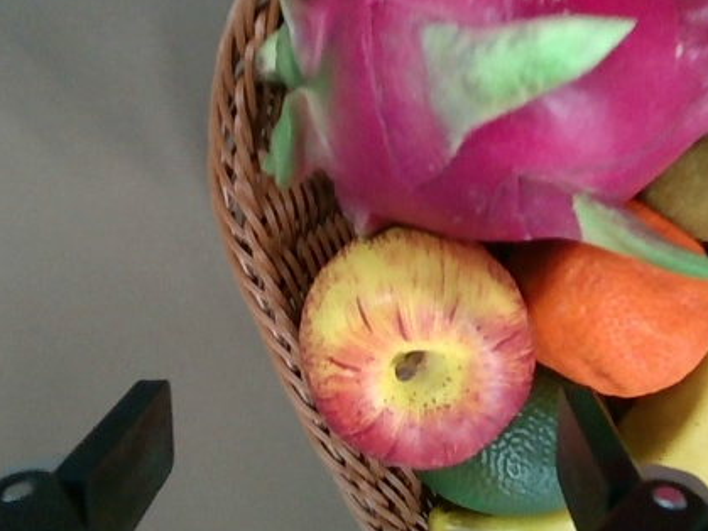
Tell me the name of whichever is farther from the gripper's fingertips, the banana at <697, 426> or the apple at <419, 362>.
banana
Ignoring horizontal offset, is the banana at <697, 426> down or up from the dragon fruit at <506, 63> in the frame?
down
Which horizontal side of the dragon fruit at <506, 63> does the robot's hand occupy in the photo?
left
